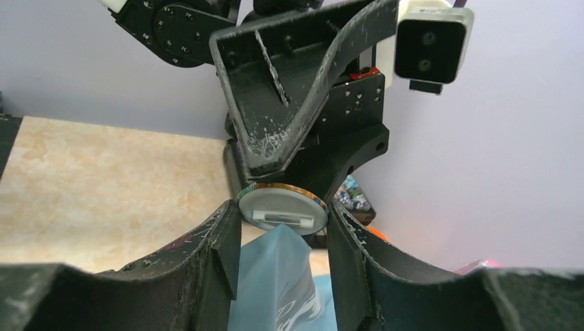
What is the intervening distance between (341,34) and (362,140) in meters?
0.081

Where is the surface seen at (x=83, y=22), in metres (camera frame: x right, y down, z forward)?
(-0.377, -0.262, 0.532)

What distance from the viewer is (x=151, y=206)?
0.505 meters

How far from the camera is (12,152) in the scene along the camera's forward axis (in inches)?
18.53

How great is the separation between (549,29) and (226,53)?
575mm

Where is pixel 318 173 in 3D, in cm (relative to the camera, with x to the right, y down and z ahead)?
(1.6, 0.4, 18.5)

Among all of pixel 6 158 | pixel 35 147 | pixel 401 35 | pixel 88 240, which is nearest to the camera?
pixel 401 35

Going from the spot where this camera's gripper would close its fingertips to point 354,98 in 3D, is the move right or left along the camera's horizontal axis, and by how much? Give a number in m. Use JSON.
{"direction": "right", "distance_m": 0.045}

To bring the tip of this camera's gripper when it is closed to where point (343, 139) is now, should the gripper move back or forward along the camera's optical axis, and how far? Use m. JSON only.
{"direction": "forward", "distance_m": 0.058}

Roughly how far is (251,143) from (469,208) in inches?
22.66

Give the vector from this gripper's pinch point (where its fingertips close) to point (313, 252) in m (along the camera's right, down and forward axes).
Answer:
(0.045, 0.146, 0.435)

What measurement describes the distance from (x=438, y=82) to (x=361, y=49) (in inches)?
3.23

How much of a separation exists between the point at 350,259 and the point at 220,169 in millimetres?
593

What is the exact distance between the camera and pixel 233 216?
0.123 metres

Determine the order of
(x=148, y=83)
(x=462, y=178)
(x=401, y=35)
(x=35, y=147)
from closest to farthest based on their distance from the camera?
(x=401, y=35), (x=35, y=147), (x=462, y=178), (x=148, y=83)

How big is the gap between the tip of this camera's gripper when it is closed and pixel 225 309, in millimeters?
56

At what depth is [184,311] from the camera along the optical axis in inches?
2.58

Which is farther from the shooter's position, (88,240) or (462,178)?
(462,178)

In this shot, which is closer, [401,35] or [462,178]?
[401,35]

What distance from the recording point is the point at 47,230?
1.321ft

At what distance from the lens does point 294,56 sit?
154mm

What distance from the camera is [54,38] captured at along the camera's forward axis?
533mm

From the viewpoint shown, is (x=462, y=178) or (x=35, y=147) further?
(x=462, y=178)

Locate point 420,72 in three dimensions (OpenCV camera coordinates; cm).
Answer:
(8.9, -6.6, 20.6)

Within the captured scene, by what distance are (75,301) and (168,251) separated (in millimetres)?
50

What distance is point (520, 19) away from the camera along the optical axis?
19.91 inches

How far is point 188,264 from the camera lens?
74 mm
